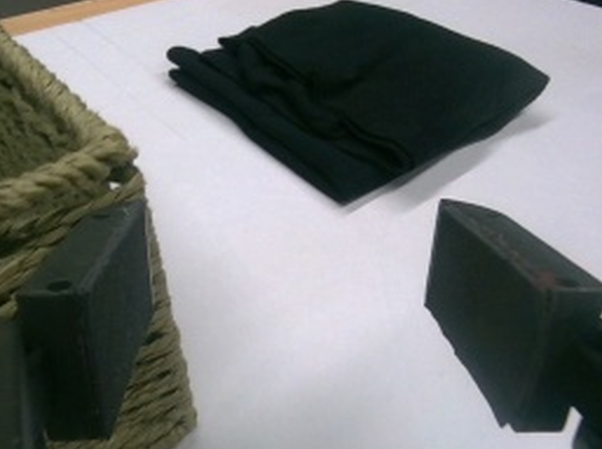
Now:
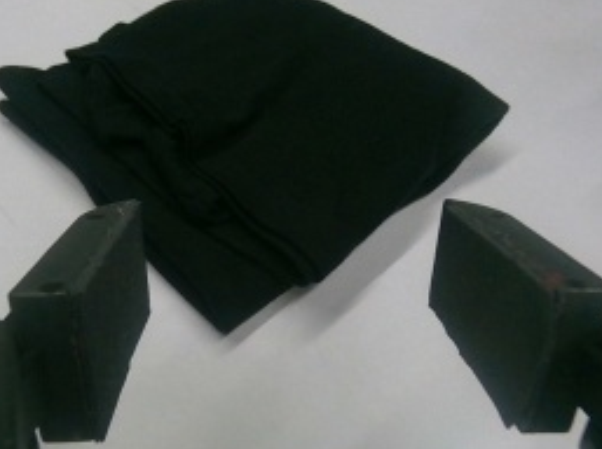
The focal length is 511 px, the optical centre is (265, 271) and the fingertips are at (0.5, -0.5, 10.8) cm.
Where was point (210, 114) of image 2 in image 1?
[330, 72]
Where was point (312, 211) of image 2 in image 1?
[407, 128]
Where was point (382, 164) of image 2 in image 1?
[455, 107]
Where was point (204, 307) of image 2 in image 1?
[330, 186]
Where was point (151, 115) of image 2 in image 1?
[288, 72]
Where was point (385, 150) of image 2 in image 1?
[456, 99]
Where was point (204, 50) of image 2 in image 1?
[320, 38]
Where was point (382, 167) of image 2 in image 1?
[455, 108]
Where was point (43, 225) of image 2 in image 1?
[203, 141]
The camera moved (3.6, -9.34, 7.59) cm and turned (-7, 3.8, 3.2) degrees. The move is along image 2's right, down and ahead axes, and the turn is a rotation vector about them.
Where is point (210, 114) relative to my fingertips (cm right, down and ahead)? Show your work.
Same point in image 1: (330, 72)
Lens distortion: small
Corrected for the turn = (330, 72) rotated by (7, -3.8, -3.2) degrees = (285, -5)
Shift in y = -5 − 114 = -119 px
Pixels from centre = -5 − 271 = -276 px
Depth = (focal length × move down − pixels from centre × move ahead) / shift = (511 × (-9.34) − (-276) × 7.59) / (-119) = (-4772.74 − (-2094.84)) / (-119) = -2677.9 / (-119) = 22.5 cm
Right of the camera = (x − centre x) × depth / focal length = (210 − 265) × 22.5 / 511 = -2.4 cm
Down from the camera = (y − centre y) × depth / focal length = (114 − 271) × 22.5 / 511 = -6.9 cm
From the fingertips = (right, down, depth) − fingertips = (-2.4, -6.9, 22.5) − (0.5, -0.5, 10.8) = (-2.9, -6.4, 11.7) cm
Between the fingers? no
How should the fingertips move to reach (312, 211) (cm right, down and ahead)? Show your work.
Same point in image 1: (407, 128)
Lens distortion: small
Corrected for the turn = (407, 128) rotated by (7, -3.8, -3.2) degrees = (366, 54)
Shift in y = 54 − 211 = -157 px
Pixels from centre = 54 − 271 = -217 px
Depth = (focal length × move down − pixels from centre × move ahead) / shift = (511 × (-9.34) − (-217) × 7.59) / (-157) = (-4772.74 − (-1647.03)) / (-157) = -3125.71 / (-157) = 19.9 cm
Right of the camera = (x − centre x) × depth / focal length = (312 − 265) × 19.9 / 511 = 1.8 cm
Down from the camera = (y − centre y) × depth / focal length = (211 − 271) × 19.9 / 511 = -2.3 cm
From the fingertips = (right, down, depth) − fingertips = (1.8, -2.3, 19.9) − (0.5, -0.5, 10.8) = (1.3, -1.8, 9.1) cm
Between the fingers? no
